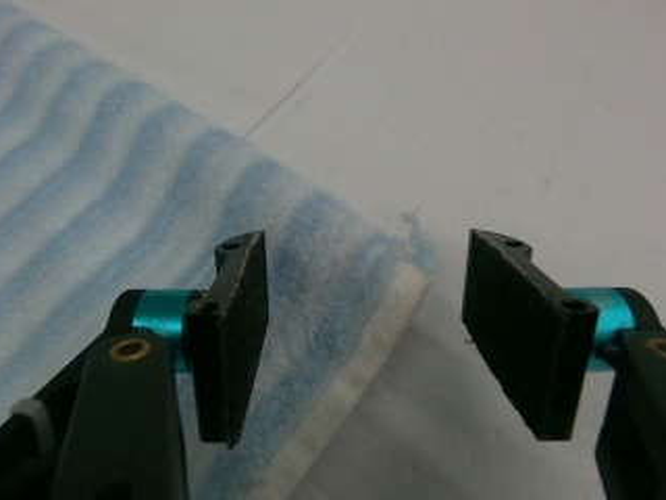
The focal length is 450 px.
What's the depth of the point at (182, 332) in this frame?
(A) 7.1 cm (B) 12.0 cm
(A) 7.1 cm

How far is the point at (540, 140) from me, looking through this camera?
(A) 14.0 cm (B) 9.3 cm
(A) 14.0 cm

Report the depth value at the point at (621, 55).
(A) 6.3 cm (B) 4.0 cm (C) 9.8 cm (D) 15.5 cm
(D) 15.5 cm

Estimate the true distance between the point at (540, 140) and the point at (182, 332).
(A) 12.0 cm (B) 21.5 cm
(A) 12.0 cm

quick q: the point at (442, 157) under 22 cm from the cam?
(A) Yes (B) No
(A) Yes

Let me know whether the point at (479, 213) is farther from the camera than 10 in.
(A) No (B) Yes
(A) No

